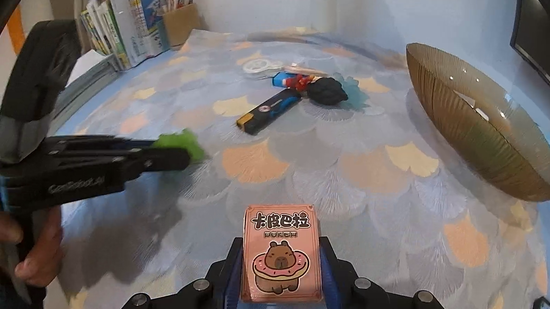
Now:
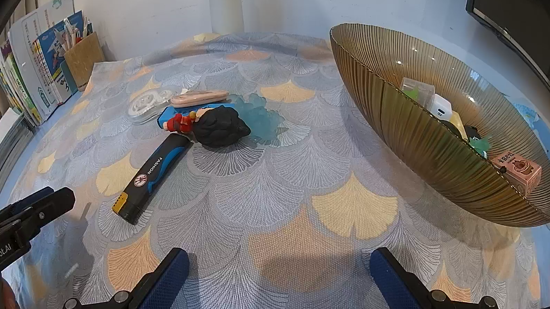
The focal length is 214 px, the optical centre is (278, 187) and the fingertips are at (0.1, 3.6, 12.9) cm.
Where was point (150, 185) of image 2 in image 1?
[272, 113]
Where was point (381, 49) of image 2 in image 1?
[440, 65]
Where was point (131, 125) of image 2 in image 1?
[244, 79]
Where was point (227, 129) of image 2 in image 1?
[334, 92]
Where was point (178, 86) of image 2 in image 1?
[288, 60]
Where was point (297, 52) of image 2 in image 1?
[377, 58]
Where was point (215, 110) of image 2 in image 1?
[326, 78]
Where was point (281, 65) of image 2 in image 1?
[365, 65]
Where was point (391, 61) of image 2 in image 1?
[446, 75]
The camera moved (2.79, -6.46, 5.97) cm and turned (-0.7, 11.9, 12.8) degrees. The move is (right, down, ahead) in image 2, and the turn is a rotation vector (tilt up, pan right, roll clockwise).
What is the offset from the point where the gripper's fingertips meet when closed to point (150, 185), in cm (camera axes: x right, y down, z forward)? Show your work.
In image 1: (272, 113)
Lens distortion: significant, but it mostly cancels in the depth
With the camera's turn undone = (272, 113) rotated by (0.7, -11.9, -12.8) degrees = (209, 116)
Shift in y = 116 - 185 = -69 px
Pixels from centre = 116 - 187 = -71 px
Depth = (focal length * move down - pixels from centre * move ahead) / shift = (214 * (-6.46) - (-71) * 5.97) / (-69) = (-1382.44 - (-423.87)) / (-69) = -958.57 / (-69) = 13.9 cm
Right of the camera ~ -9.5 cm
Down from the camera ~ -0.2 cm
Offset = (right, down, depth) - fingertips = (-9.5, -0.2, 13.9) - (0.1, 3.6, 12.9) = (-9.6, -3.8, 1.0) cm
Between the fingers? no
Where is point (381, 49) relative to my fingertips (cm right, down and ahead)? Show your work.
In image 1: (440, 65)
Lens distortion: too large to triangulate
Depth by eye ~ 18.5 cm
Right of the camera ~ 11.8 cm
Down from the camera ~ -15.8 cm
Offset = (right, down, depth) - fingertips = (11.8, -15.8, 18.5) - (0.1, 3.6, 12.9) = (11.7, -19.4, 5.6) cm
Between the fingers? no
